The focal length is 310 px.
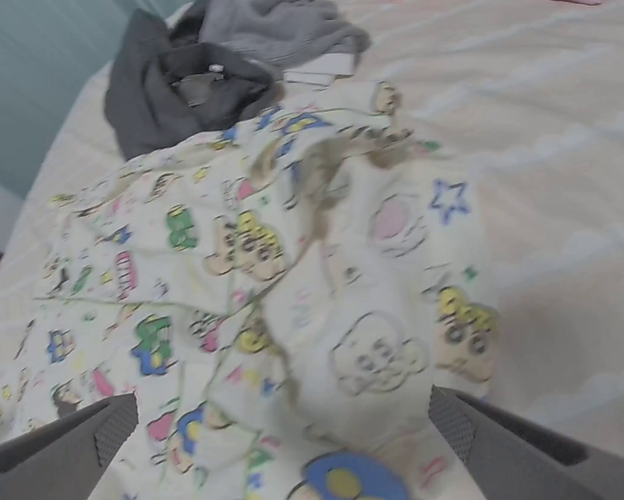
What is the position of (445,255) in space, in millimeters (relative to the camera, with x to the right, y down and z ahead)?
(81, 3, 183)

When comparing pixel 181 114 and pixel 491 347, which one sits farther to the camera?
pixel 181 114

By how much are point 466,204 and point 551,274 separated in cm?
6.7

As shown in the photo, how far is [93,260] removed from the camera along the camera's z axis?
32.7cm

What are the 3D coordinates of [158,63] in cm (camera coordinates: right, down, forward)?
(-16.2, -20.2, 27.7)

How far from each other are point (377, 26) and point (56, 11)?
155.2 cm

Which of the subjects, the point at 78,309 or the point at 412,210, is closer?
the point at 412,210

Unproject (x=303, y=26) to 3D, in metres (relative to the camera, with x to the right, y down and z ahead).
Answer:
(-0.004, -0.231, 0.280)

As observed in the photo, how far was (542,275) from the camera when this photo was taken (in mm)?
156

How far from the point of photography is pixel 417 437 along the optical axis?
140 mm

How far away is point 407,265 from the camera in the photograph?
18.8 centimetres

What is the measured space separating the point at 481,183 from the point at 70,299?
1.422ft

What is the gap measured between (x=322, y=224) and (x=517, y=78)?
8.26 inches

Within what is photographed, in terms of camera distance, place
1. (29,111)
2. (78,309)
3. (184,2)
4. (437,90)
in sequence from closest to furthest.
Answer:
(437,90) < (78,309) < (184,2) < (29,111)

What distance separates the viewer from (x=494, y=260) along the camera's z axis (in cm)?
17.0

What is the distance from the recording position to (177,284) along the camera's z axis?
0.25m

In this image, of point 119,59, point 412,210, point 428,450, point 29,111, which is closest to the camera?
point 428,450

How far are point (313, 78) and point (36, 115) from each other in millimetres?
1915

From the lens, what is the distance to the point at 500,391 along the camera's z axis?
14.0 centimetres

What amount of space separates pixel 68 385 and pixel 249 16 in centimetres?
44.5

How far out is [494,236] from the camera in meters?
0.18

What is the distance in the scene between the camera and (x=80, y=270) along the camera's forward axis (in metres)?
0.33

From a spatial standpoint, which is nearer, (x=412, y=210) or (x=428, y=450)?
(x=428, y=450)
